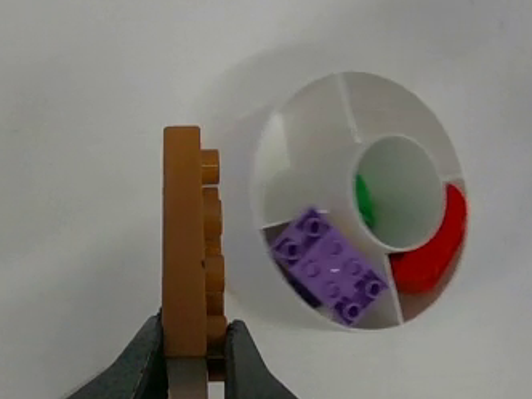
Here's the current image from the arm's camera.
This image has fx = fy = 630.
Q: Is the purple brick near x=311, y=250 skinnier than 2 cm? True or false?
A: false
Q: Looking at the picture, is the low white round divided dish near x=346, y=130 down or up from the purple brick near x=311, y=250? Just say which.
A: up
